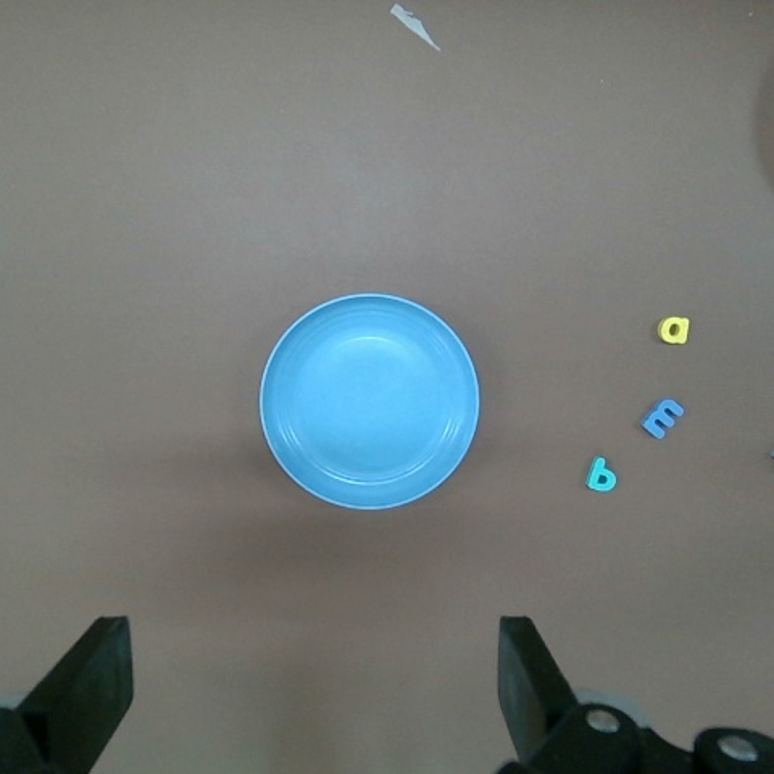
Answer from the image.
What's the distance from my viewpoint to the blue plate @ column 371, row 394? The z-distance from the camera to the blue plate @ column 371, row 394 is 58.1cm.
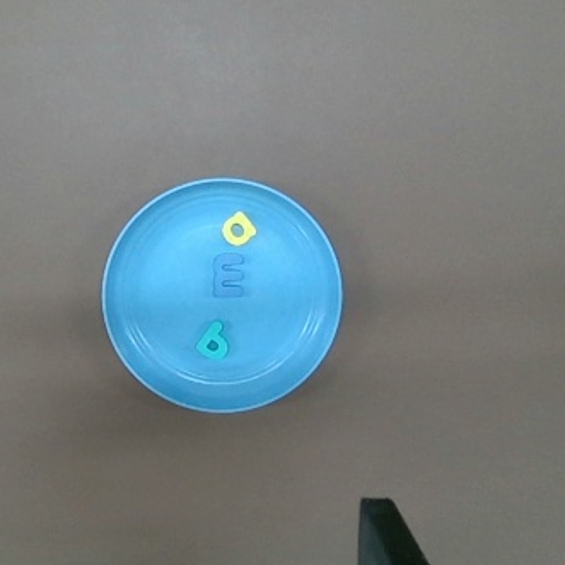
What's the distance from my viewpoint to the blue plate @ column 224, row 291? The z-distance from the camera to the blue plate @ column 224, row 291 is 56.1cm.
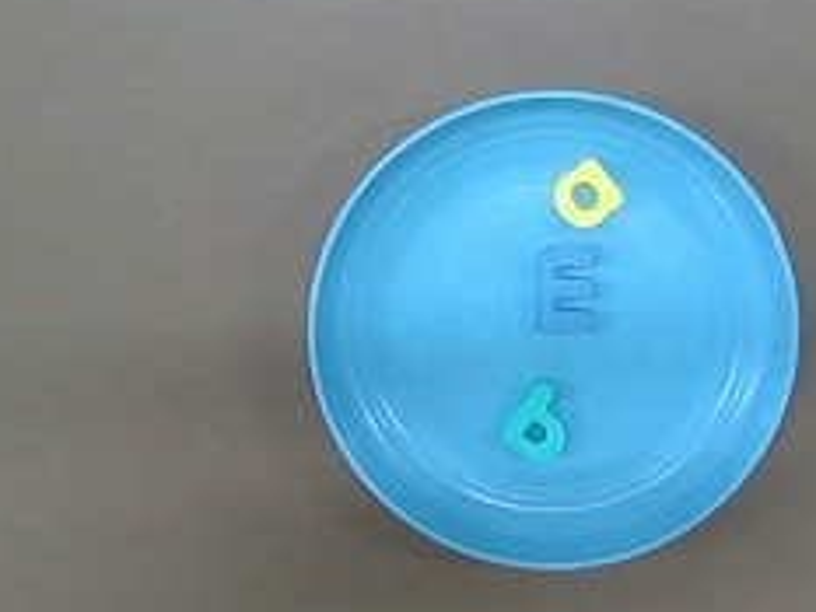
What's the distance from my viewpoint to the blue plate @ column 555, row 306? The z-distance from the camera to the blue plate @ column 555, row 306 is 56.3cm.
